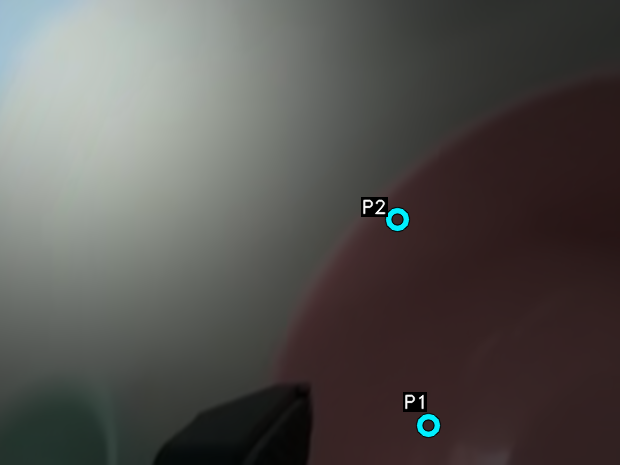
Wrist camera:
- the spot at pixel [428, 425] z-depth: 24 centimeters
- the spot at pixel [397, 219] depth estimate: 24 centimeters
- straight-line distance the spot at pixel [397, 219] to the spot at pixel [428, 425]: 5 centimeters
